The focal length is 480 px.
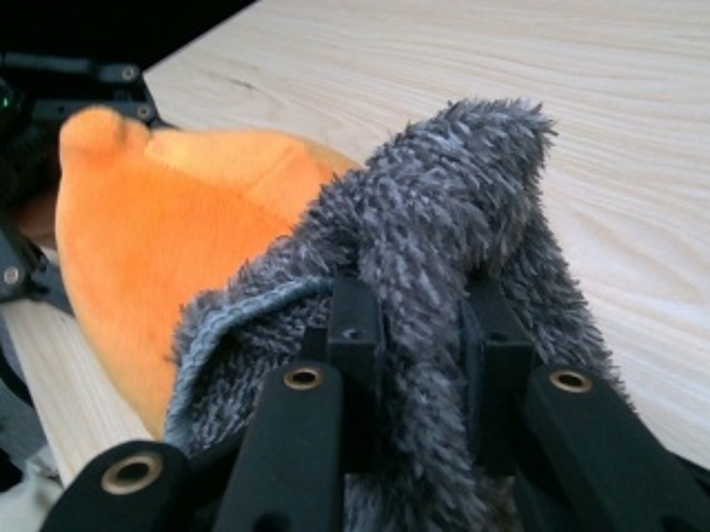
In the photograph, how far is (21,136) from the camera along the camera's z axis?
0.193 meters

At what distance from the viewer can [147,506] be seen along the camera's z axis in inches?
2.00

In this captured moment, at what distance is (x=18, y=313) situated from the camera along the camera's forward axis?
31.0 cm

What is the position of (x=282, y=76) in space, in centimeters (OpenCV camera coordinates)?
(-6.2, -16.4, 41.5)

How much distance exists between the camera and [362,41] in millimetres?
411

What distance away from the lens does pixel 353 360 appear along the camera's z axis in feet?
0.231

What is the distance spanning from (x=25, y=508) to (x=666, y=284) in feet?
1.305

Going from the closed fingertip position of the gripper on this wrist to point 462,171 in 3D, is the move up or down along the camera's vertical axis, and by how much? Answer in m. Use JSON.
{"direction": "up", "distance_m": 0.025}

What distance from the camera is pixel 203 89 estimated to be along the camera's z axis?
45.0cm

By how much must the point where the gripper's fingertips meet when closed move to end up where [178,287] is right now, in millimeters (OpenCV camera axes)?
(-55, -3, 9)

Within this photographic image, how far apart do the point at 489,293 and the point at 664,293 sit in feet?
0.458

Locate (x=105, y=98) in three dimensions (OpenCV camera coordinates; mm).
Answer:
(-105, -70, 202)

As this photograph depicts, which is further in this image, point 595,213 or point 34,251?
point 595,213

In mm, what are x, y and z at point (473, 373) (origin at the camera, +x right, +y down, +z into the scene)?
(19, 17, 75)

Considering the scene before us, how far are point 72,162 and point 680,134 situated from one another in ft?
0.858

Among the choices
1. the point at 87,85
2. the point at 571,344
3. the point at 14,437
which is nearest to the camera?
the point at 571,344

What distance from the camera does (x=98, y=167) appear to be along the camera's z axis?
0.141 m

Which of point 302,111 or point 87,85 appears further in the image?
point 302,111

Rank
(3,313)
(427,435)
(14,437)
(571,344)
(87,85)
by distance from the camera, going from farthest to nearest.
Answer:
(14,437)
(3,313)
(87,85)
(571,344)
(427,435)

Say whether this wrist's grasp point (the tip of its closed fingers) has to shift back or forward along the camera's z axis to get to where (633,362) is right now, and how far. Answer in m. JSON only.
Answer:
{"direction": "forward", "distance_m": 0.059}

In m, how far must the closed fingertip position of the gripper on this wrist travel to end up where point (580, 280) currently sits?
0.121

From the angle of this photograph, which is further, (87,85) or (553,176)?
(553,176)

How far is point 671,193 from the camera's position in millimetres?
212

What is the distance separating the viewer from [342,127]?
33.1 centimetres

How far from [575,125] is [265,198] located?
0.663ft

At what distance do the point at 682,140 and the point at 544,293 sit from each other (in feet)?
0.627

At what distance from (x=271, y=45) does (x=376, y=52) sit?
0.434ft
